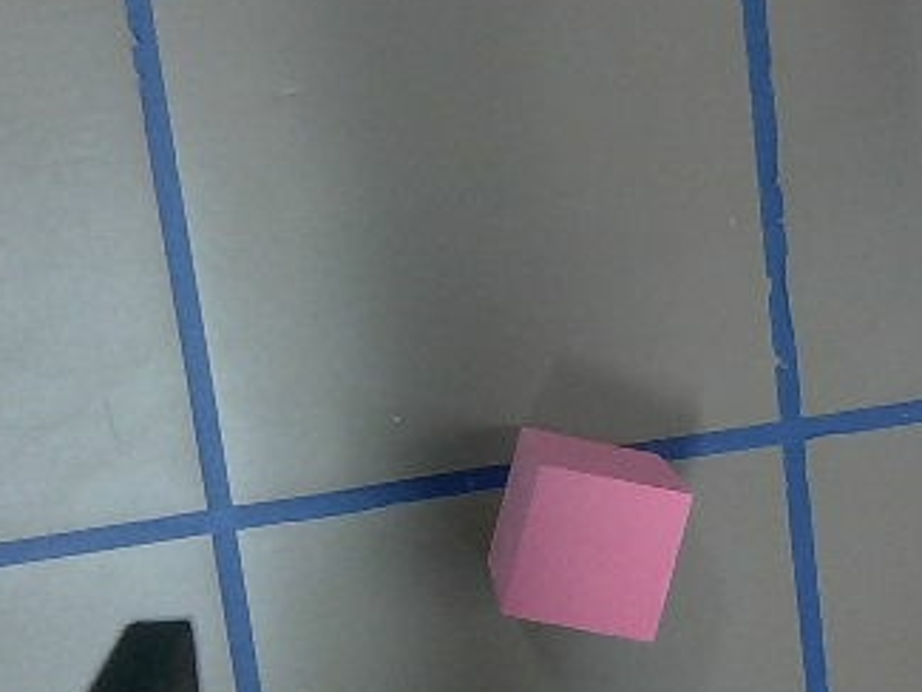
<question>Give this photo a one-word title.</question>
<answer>Cube</answer>
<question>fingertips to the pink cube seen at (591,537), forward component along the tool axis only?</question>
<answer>31.1 cm</answer>
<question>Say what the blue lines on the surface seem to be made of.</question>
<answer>They seem to be made of adhesive tape.</answer>
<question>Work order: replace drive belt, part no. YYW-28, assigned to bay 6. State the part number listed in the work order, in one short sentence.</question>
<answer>The part number is YYW-28.</answer>
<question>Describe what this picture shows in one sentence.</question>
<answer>A pink cube sits on a gray surface marked with a grid of blue lines, with a dark object partly visible at the bottom left edge.</answer>
